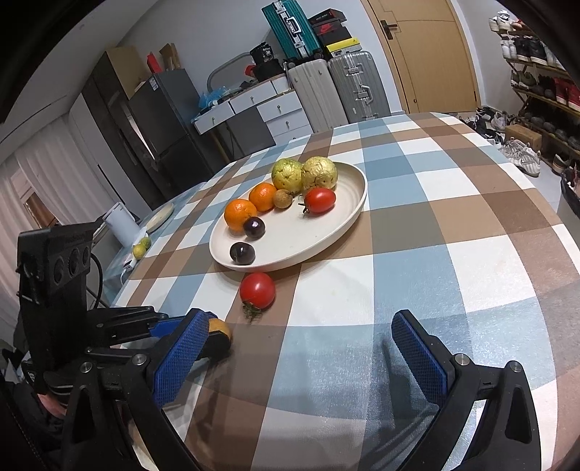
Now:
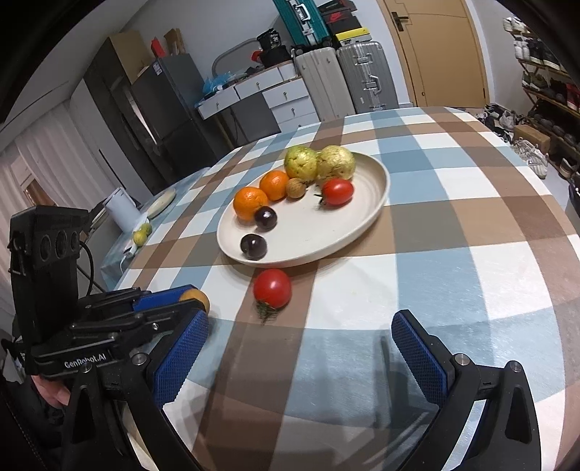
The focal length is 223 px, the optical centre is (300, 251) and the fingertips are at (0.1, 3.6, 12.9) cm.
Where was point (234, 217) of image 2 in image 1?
[226, 228]
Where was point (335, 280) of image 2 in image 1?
[315, 282]
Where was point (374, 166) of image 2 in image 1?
[355, 174]
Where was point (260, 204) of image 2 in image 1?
[249, 215]
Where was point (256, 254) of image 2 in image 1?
[244, 260]
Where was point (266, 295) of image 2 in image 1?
[251, 296]
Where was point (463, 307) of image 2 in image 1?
[438, 302]
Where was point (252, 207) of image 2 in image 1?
[241, 218]
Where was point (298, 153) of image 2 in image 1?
[284, 166]
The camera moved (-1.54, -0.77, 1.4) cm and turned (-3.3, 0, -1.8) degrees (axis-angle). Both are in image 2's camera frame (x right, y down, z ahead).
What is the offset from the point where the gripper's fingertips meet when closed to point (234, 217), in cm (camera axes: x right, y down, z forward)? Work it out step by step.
Same point in image 1: (226, 228)
Lens distortion: small
With the camera's turn undone = (226, 228) rotated by (3.3, 0, 1.8) degrees = (226, 213)
Shift in x = 226 - 234 = -8 px, too small to triangulate
Estimated depth ≈ 27.8 cm
Right of the camera ≈ -8.5 cm
Down from the camera ≈ -4.3 cm
Offset = (right, down, depth) - fingertips = (-8.5, -4.3, 27.8) - (0.1, 3.6, 12.9) = (-8.6, -7.9, 14.9) cm
Between the fingers? no
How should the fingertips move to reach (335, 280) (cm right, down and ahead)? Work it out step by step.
Same point in image 1: (315, 282)
Lens distortion: small
With the camera's turn undone = (315, 282) rotated by (3.3, 0, 1.8) degrees = (314, 269)
Shift in x = 314 - 335 = -21 px
Pixels from centre = 314 - 300 = 14 px
Depth = (focal length × move right - pixels from centre × move ahead) / shift = (223 × (-1.54) - 14 × 1.4) / (-21) = (-343.42 - 19.6) / (-21) = -363.02 / (-21) = 17.3 cm
Right of the camera = (x - centre x) × depth / focal length = (335 - 300) × 17.3 / 223 = 2.7 cm
Down from the camera = (y - centre y) × depth / focal length = (280 - 251) × 17.3 / 223 = 2.2 cm
Offset = (right, down, depth) - fingertips = (2.7, 2.2, 17.3) - (0.1, 3.6, 12.9) = (2.6, -1.4, 4.4) cm
Between the fingers? no
